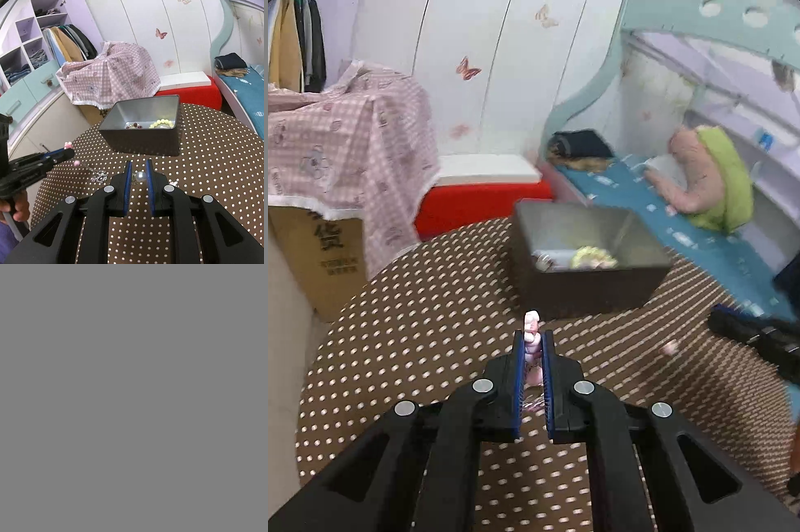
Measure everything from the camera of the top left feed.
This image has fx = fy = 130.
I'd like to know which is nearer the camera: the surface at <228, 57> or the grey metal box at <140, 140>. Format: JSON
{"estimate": "grey metal box at <140, 140>"}
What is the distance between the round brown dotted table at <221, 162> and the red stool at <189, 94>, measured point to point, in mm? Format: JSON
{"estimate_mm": 1063}
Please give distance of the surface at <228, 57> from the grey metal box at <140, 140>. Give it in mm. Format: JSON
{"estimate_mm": 1331}
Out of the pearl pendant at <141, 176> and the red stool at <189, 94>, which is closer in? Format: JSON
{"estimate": "pearl pendant"}
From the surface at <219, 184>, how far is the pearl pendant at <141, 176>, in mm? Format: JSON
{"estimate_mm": 126}
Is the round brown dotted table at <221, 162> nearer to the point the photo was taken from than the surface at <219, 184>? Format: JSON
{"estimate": false}
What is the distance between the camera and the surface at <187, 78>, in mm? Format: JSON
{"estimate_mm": 1105}
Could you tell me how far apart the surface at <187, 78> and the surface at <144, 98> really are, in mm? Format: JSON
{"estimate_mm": 1105}
